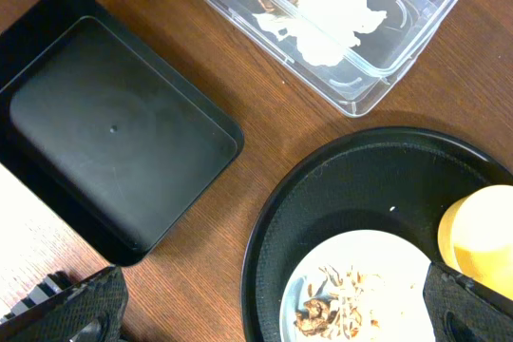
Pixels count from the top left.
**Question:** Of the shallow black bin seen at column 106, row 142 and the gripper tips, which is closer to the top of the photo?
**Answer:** the shallow black bin seen at column 106, row 142

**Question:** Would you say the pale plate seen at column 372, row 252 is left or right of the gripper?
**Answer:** right

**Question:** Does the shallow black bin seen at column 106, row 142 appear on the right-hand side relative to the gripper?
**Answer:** no

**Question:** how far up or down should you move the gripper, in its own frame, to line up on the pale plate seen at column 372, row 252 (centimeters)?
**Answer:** 16.1 down

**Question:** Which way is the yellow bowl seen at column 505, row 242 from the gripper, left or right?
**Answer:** right

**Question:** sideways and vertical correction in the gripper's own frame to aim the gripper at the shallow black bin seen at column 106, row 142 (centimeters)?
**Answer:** 19.4 left, then 5.2 down

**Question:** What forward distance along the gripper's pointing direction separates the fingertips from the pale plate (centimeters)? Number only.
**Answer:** 20.0

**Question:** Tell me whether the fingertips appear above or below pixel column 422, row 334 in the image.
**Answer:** above

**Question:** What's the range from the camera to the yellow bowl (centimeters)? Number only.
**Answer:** 35.1

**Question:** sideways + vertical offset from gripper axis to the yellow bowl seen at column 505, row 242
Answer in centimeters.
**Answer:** 26.2 right, then 15.6 down

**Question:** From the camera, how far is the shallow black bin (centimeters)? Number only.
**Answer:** 34.8

